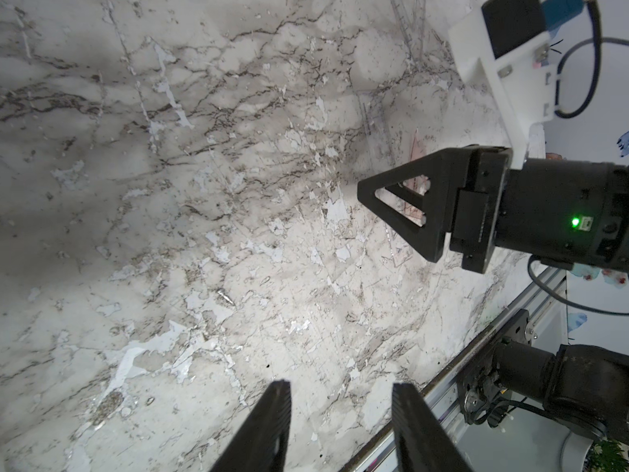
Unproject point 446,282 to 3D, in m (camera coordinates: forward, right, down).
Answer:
(0.324, 0.164, 0.054)

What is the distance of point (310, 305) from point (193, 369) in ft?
0.300

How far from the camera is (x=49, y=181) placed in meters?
0.153

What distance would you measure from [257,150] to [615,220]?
21.0 centimetres

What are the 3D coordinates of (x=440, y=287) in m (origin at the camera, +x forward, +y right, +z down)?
(0.319, 0.154, 0.059)

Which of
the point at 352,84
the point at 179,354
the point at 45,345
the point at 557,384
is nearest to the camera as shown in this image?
the point at 45,345

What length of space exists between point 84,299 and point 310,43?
0.732ft

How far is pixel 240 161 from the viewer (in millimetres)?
199

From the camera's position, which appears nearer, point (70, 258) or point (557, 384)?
point (70, 258)

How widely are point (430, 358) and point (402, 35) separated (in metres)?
0.332

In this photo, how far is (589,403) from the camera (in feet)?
0.840

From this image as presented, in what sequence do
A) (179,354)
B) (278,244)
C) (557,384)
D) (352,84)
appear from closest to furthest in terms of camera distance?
(179,354) → (278,244) → (352,84) → (557,384)

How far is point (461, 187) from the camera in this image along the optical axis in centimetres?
14.7

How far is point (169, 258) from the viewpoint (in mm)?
179

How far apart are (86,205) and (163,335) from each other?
0.081m

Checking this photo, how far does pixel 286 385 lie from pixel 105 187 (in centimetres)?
14.5

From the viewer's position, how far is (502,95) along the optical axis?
0.456 ft

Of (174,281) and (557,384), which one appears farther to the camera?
(557,384)

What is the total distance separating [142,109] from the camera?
0.171 m

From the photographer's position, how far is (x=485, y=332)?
1.223 ft

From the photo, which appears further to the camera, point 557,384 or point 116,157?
point 557,384

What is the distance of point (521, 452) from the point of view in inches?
17.12

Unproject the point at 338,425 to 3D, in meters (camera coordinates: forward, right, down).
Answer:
(0.247, 0.024, 0.162)
